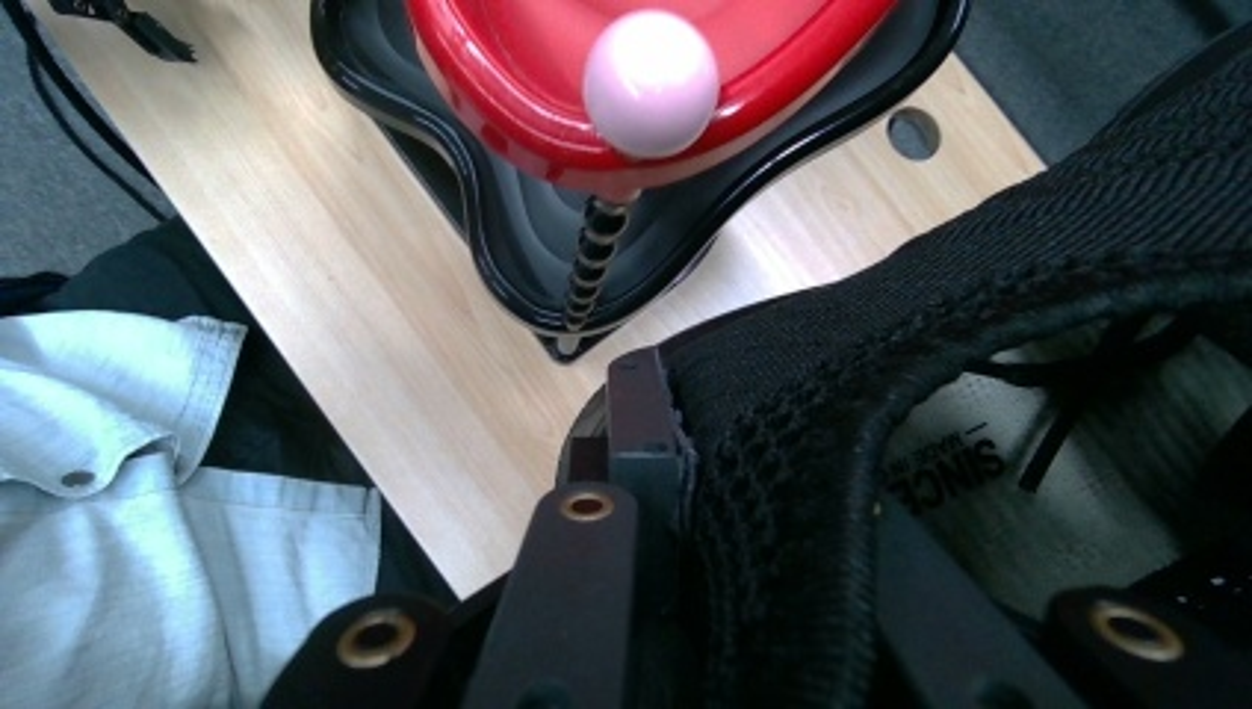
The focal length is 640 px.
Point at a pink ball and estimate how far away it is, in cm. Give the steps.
Location: (651, 81)
Endpoints: (583, 85), (719, 85)
Size in pixels = 719 - 583 = 136 px
Physical size: about 3.0 cm
Distance from the camera = focal length * physical size / size in pixels = 640 * 3.0 / 136 = 14.1 cm
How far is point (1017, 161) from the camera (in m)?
0.55
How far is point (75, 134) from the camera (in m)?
1.04
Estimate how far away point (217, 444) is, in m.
0.48
